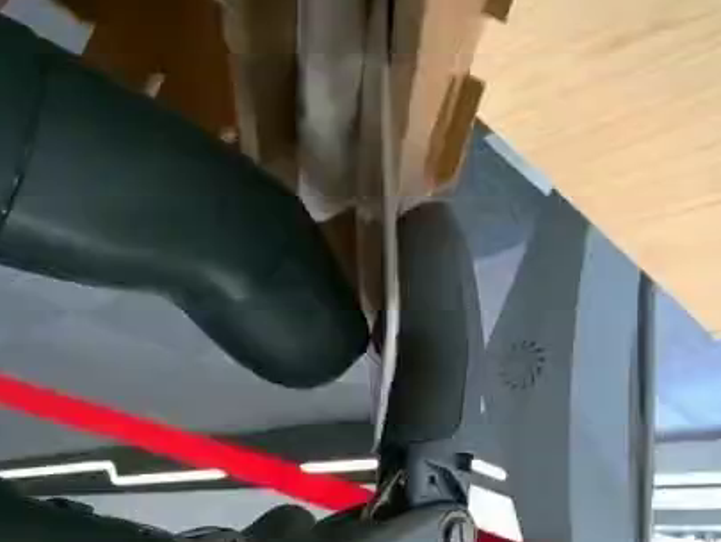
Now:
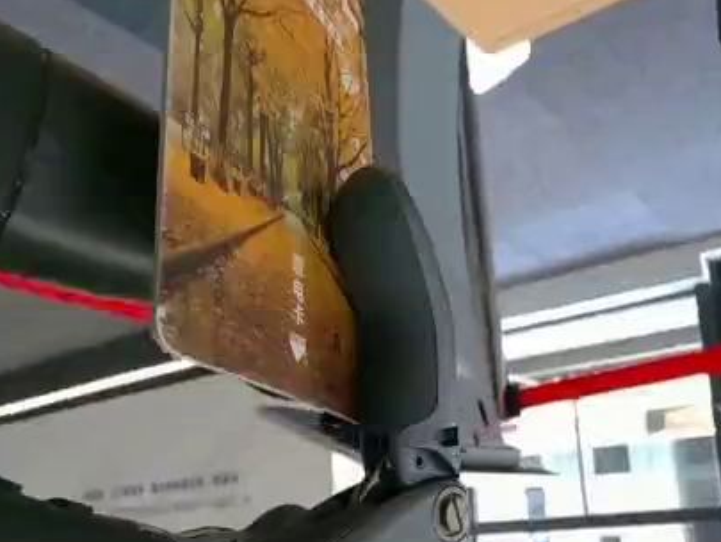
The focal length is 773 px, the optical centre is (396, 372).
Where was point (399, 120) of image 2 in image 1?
[578, 304]
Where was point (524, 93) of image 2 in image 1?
hidden
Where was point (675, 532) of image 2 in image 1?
out of view
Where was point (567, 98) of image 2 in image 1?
out of view
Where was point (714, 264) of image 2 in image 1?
out of view
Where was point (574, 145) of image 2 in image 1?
out of view
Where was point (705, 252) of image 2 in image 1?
out of view
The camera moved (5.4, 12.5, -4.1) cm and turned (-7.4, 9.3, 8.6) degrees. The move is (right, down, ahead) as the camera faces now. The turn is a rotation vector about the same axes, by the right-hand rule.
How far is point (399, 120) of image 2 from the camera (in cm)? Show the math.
Same point in image 1: (578, 304)
Lens distortion: small
Without the rotation = (578, 304) rotated by (7.4, -9.3, -8.6) degrees = (433, 187)
Shift in y = 187 − 120 = 67 px
Pixels from centre = 187 − 372 = -185 px
Depth = (focal length × move down − pixels from centre × move ahead) / shift = (773 × 12.5 − (-185) × (-4.1)) / 67 = (9662.5 − 758.5) / 67 = 8904 / 67 = 132.9 cm
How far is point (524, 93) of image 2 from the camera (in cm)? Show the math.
Same point in image 1: hidden, so can't triangulate
Estimated depth ≈ 207.0 cm
